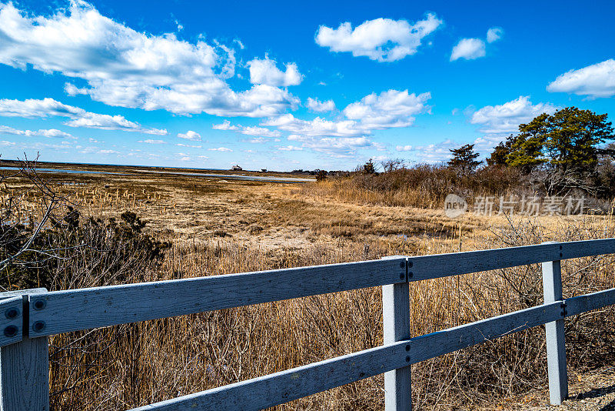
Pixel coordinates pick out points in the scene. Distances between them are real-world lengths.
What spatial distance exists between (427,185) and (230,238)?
14.2 meters

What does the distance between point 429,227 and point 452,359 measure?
38.1ft

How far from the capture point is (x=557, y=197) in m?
21.0

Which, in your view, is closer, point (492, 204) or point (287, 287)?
point (287, 287)

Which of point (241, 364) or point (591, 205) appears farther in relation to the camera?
point (591, 205)

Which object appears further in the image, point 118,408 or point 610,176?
point 610,176

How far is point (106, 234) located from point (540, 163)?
2551 centimetres

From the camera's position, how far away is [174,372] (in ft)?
10.9

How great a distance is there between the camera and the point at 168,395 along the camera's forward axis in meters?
3.31

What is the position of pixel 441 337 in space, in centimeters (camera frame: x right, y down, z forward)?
(89, 87, 255)

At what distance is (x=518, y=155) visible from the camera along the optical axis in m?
25.3

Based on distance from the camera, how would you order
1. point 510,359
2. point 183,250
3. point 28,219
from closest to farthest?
1. point 510,359
2. point 28,219
3. point 183,250

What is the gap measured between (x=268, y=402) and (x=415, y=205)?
70.7ft

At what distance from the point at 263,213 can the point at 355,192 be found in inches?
309

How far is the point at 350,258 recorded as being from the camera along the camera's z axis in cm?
729

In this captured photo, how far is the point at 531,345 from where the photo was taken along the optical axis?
4000 mm

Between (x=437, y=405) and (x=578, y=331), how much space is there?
82.2 inches

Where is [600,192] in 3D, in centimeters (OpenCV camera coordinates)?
(1657, -76, 2189)

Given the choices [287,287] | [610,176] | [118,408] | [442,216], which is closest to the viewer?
[287,287]

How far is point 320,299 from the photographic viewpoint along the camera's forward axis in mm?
4621

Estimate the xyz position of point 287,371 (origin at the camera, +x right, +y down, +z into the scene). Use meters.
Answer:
(-0.10, 0.83, 1.94)

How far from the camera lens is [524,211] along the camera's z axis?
64.1 ft

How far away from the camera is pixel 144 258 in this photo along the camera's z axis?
644 cm
